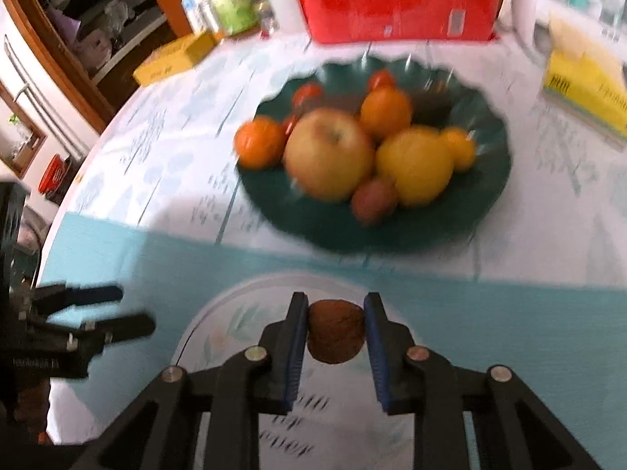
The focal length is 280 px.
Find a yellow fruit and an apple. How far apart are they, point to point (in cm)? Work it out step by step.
Yellow fruit: pixel (414, 167), depth ≈ 17.0 cm
Apple: pixel (329, 154), depth ≈ 17.2 cm
Difference across the image ≈ 5.5 cm
Depth difference = 17.2 − 17.0 = 0.2 cm
Straight-line distance = √(difference across the image² + depth difference²) = √(5.5² + 0.2²) = 5.5 cm
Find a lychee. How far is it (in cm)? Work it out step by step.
Pixel: (373, 198)
Edge pixels: (354, 215), (393, 186)
Apparent span = √((393 − 354)² + (215 − 186)²) = 49 px
Physical span ≈ 3.3 cm
Distance = focal length × physical span ÷ apparent span = 280 × 3.3 ÷ 49 = 18.9 cm
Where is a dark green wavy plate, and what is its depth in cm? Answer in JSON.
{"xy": [484, 192], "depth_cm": 17.9}
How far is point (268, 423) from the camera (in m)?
0.151
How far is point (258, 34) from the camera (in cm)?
44.3
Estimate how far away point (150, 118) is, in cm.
36.9
